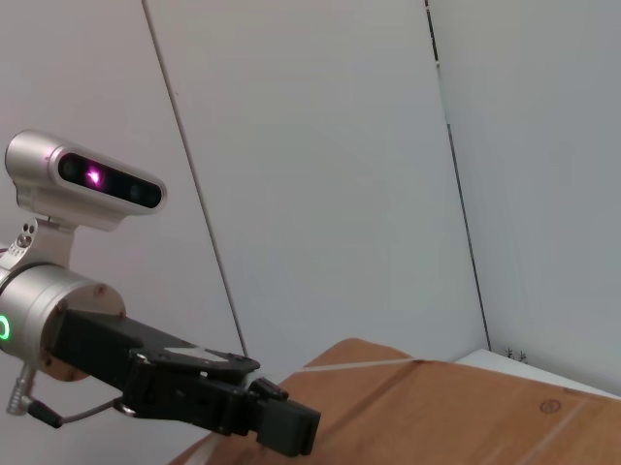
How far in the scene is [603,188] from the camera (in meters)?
0.71

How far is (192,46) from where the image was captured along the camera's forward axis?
69.1 cm

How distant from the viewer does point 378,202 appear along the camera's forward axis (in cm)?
85.6

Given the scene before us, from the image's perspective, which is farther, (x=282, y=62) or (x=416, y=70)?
(x=416, y=70)

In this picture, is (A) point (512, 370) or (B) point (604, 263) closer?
(B) point (604, 263)

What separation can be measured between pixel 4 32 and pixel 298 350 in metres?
0.52

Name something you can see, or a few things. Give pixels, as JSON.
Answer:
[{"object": "box", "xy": [436, 406]}]

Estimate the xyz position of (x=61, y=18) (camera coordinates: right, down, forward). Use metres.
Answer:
(-0.265, -0.224, 0.616)

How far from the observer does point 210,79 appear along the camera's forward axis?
0.71m

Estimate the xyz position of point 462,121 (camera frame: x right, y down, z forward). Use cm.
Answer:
(21.8, -16.8, 88.2)

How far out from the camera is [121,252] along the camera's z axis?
68.7 cm

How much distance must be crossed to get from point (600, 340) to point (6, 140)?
74.8 cm

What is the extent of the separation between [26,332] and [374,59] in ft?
1.96

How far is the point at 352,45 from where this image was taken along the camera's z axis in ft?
2.63

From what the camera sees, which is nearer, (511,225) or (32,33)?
(32,33)

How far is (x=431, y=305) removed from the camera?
3.047ft

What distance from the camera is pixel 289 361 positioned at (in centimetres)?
81.8

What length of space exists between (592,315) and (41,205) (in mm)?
676
